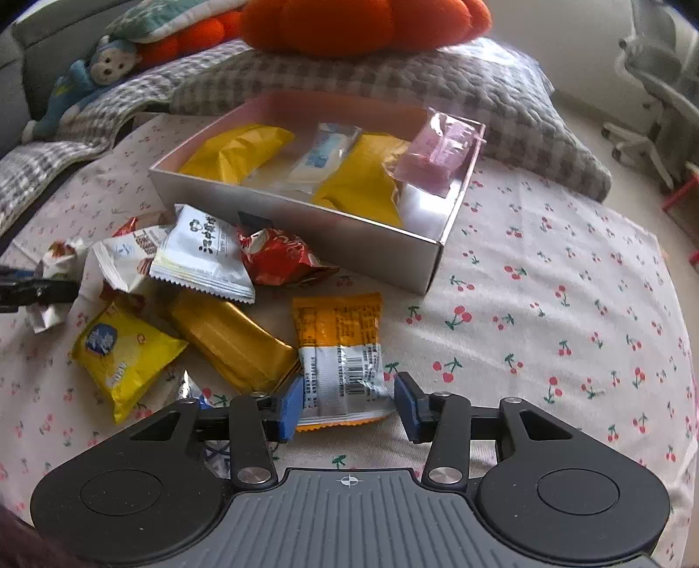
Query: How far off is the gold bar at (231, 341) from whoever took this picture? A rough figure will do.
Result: 168 millimetres
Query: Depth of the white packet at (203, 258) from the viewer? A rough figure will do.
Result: 173 millimetres
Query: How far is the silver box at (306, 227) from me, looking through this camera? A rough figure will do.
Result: 199 millimetres
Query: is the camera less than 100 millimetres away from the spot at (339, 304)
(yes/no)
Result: no
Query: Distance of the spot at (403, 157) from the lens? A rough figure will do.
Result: 204 millimetres
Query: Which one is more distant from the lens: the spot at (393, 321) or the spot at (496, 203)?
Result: the spot at (496, 203)
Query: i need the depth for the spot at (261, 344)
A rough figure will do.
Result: 169 millimetres
